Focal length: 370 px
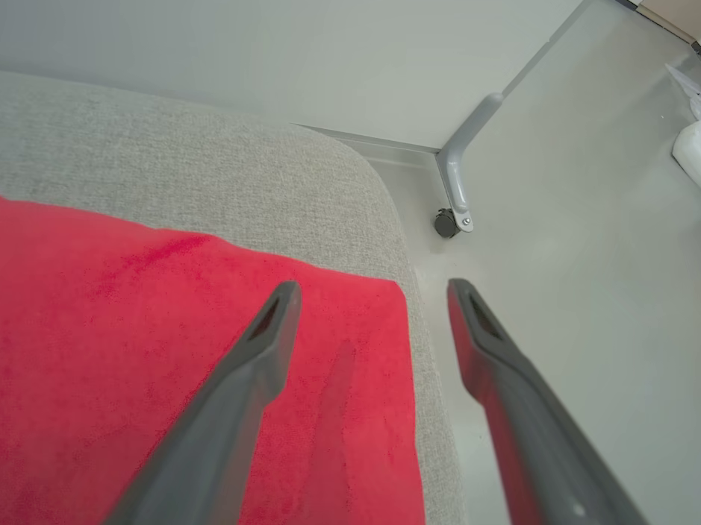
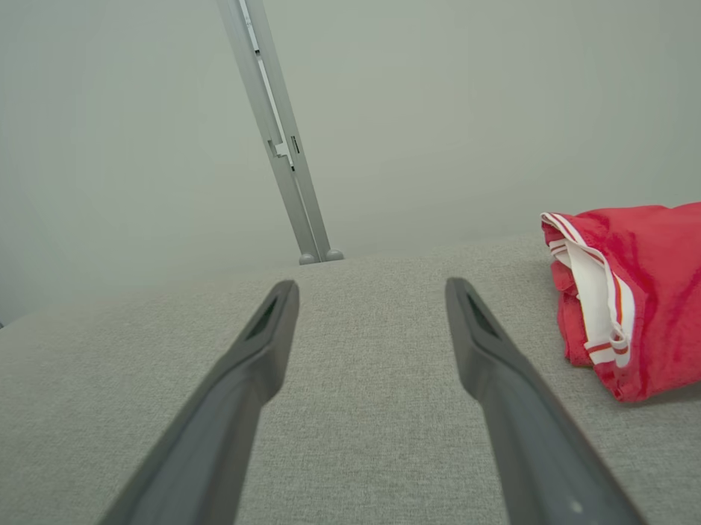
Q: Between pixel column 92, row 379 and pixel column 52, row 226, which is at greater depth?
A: Pixel column 52, row 226.
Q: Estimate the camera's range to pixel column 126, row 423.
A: 30.8 cm.
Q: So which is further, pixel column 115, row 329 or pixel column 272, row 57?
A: Pixel column 272, row 57.
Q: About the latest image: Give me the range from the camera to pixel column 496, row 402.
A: 7.6 cm.
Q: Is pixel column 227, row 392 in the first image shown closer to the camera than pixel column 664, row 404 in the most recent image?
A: Yes.
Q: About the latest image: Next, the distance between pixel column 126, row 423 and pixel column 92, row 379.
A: 10.4 cm.
